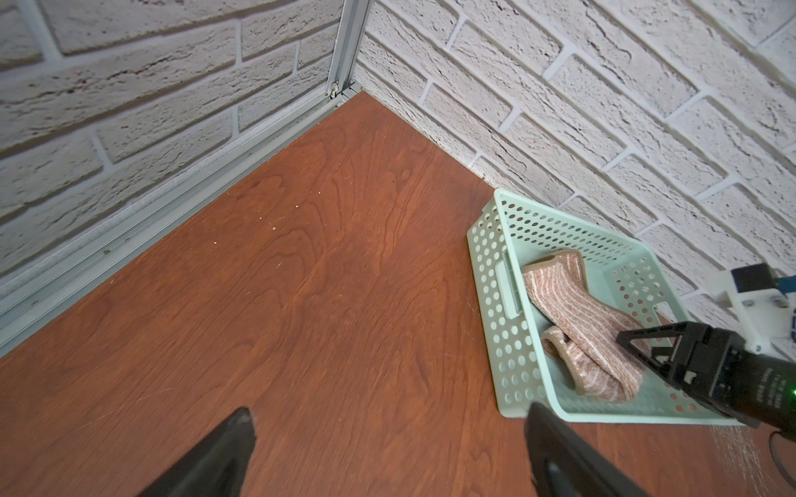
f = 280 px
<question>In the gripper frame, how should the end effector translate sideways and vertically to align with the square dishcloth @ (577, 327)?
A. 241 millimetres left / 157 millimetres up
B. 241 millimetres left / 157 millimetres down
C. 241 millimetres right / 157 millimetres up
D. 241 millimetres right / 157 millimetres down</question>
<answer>D.</answer>
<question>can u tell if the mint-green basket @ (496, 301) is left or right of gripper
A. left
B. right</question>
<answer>B.</answer>
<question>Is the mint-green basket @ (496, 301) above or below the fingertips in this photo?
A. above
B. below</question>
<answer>A.</answer>
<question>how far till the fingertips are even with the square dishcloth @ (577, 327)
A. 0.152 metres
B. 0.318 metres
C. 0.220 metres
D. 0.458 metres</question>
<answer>C.</answer>
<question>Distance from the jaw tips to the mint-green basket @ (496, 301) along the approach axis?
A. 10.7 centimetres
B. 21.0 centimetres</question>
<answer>B.</answer>
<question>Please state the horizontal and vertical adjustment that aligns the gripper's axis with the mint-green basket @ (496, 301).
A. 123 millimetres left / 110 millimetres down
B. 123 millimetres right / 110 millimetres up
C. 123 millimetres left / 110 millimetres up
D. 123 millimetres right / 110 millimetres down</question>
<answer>D.</answer>
